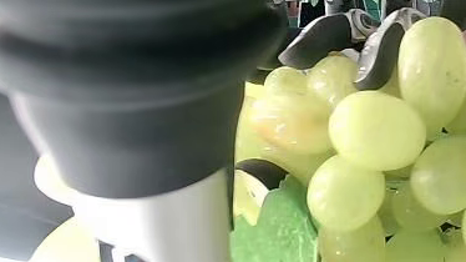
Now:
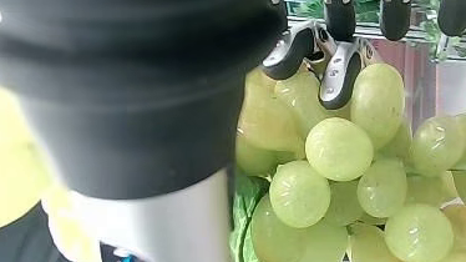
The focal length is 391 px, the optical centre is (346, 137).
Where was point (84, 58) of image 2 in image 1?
on the gripper
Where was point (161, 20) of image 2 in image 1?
on the gripper
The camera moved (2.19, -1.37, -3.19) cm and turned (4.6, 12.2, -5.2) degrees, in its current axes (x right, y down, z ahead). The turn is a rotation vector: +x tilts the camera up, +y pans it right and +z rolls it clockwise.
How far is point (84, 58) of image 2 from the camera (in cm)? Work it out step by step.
Match in image 1: it moves with the camera, so can't triangulate
Depth by eye ~ 5.1 cm
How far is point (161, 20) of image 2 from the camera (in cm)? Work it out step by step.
Match in image 1: it moves with the camera, so can't triangulate
Depth by eye ~ 5.1 cm
